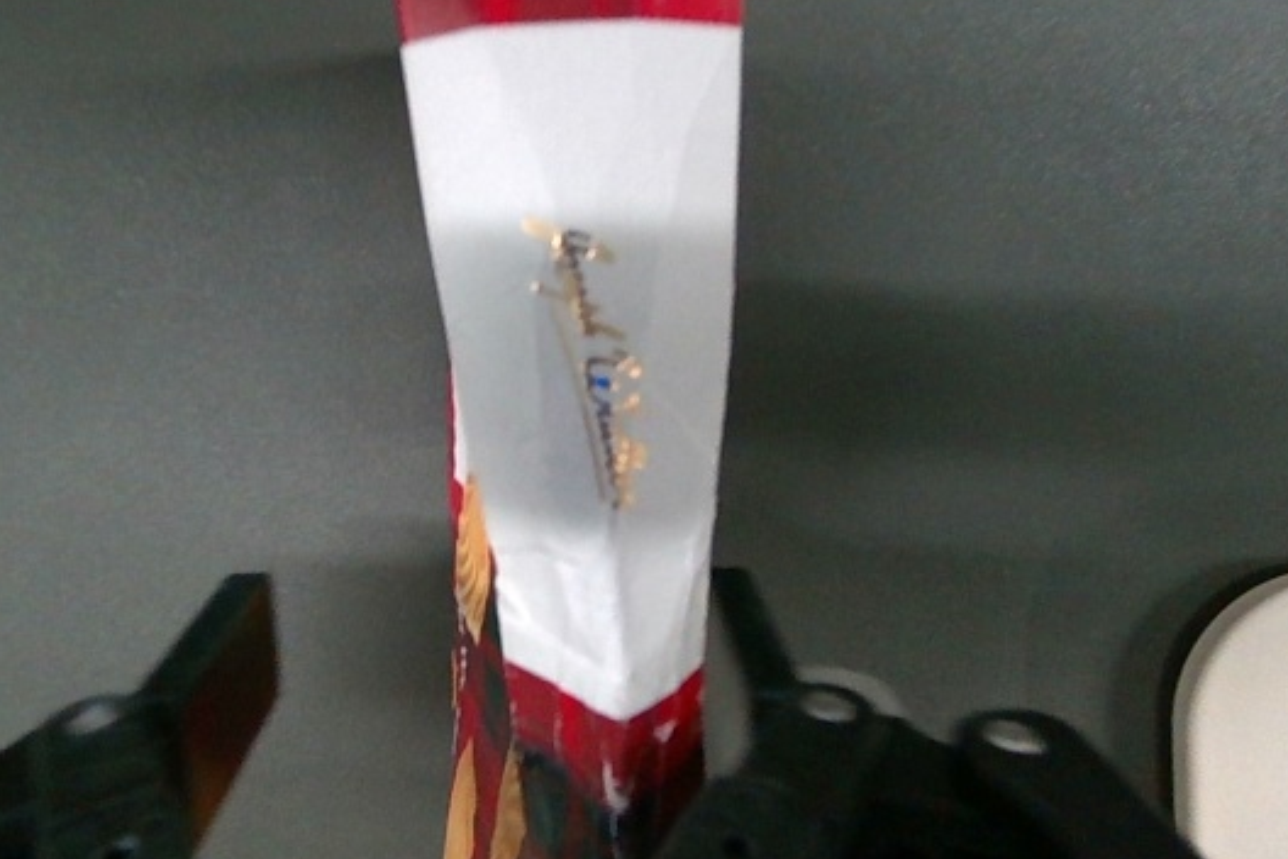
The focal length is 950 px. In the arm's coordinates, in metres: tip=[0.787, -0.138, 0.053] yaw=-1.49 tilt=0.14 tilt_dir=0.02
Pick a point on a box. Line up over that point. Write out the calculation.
Box: at (581, 306)
Spot straight below the gripper: (480, 596)
Gap right in the image ~ 0.015 m
Gap up in the image ~ 0.053 m
Image right, in the arm's axes = (cos(yaw), sin(yaw)) = (cos(-1.49), sin(-1.49)) = (0.081, -0.997)
Image up, in the arm's axes = (-sin(yaw), cos(yaw)) = (0.997, 0.081)
Move = gap right * image right + gap up * image up = 0.015 * (0.081, -0.997) + 0.053 * (0.997, 0.081) = (0.054, -0.011) m
Goal = tip + move = (0.787, -0.138) + (0.054, -0.011) = (0.841, -0.149) m
Distance to move = sqrt(0.054**2 + (-0.011)**2) = 0.055 m
Lined up before moving (within 0.02 m)? 0.055 >= 0.02, so no
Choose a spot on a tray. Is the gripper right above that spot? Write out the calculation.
Tray: at (1257, 721)
Spot straight below the gripper: (480, 596)
Gap right in the image ~ 0.168 m
Gap up in the image ~ -0.044 m
Image right, in the arm's axes = (cos(yaw), sin(yaw)) = (cos(-1.49), sin(-1.49)) = (0.081, -0.997)
Image up, in the arm's axes = (-sin(yaw), cos(yaw)) = (0.997, 0.081)
Move = gap right * image right + gap up * image up = 0.168 * (0.081, -0.997) + (-0.044) * (0.997, 0.081) = (-0.030, -0.171) m
Goal = tip + move = (0.787, -0.138) + (-0.030, -0.171) = (0.757, -0.309) m
Distance to move = sqrt((-0.030)**2 + (-0.171)**2) = 0.174 m
Lined up (within 0.02 m)? 0.174 >= 0.02, so no
